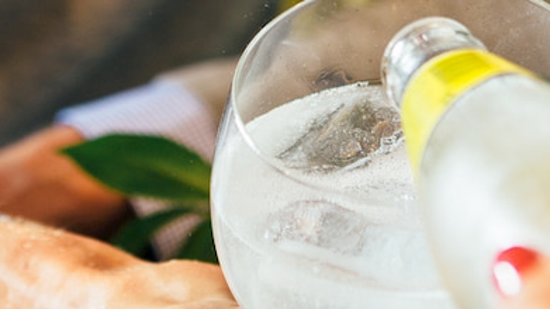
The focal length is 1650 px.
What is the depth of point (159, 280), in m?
0.475
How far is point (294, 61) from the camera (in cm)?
42.5
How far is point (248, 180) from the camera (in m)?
0.398
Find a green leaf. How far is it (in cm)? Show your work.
Location: (145, 167)
Edges: (64, 149), (210, 183)
Size in the image = sqrt((210 - 64)^2 + (183 - 149)^2) = 150 px
Actual size ≈ 5.2 cm
Distance = focal length * actual size / size in the image = 1650 * 5.2 / 150 = 57.2 cm
